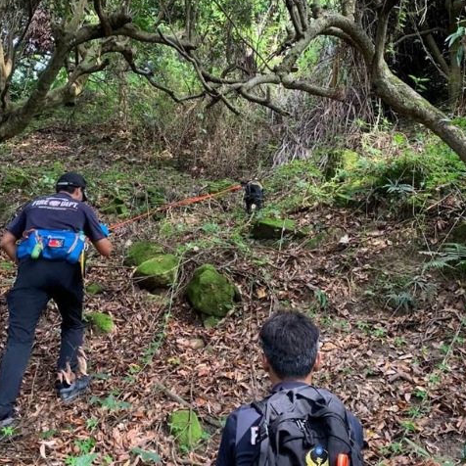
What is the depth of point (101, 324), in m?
4.852
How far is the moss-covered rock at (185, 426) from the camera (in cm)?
366.4
